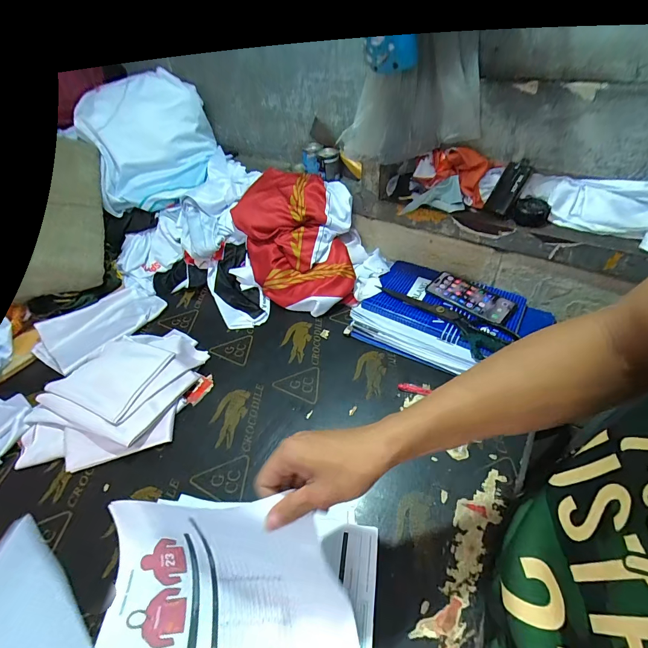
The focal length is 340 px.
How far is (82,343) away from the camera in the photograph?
70.2cm

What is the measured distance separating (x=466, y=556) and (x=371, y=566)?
0.118 m

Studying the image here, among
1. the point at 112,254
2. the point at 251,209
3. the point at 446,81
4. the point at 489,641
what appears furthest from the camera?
the point at 112,254

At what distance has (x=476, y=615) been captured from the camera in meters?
0.378

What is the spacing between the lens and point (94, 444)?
539 millimetres

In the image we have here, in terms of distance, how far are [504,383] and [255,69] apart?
770 mm

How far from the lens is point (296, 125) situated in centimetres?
76.0

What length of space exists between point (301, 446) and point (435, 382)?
0.353m

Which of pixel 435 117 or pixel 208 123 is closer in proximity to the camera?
pixel 435 117

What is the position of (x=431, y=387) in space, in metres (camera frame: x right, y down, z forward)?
(0.186, 0.109, 0.589)

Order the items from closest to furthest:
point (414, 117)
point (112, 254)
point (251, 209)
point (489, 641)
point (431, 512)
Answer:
1. point (489, 641)
2. point (431, 512)
3. point (414, 117)
4. point (251, 209)
5. point (112, 254)

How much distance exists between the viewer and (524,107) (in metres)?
0.550

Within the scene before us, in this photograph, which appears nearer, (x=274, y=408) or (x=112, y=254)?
(x=274, y=408)

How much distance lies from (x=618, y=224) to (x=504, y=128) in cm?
24.8

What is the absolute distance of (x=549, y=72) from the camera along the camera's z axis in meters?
0.528

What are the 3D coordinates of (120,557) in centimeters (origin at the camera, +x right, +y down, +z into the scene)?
(-25.4, 29.2, 42.4)

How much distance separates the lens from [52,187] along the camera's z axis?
747 millimetres

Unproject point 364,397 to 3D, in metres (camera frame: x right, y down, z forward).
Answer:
(0.071, 0.127, 0.588)

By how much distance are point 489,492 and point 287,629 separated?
30.1 centimetres

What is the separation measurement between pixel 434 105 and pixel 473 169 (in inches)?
5.32

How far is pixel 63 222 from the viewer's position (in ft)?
2.336

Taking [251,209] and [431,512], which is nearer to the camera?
[431,512]

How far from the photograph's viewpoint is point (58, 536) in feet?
1.543
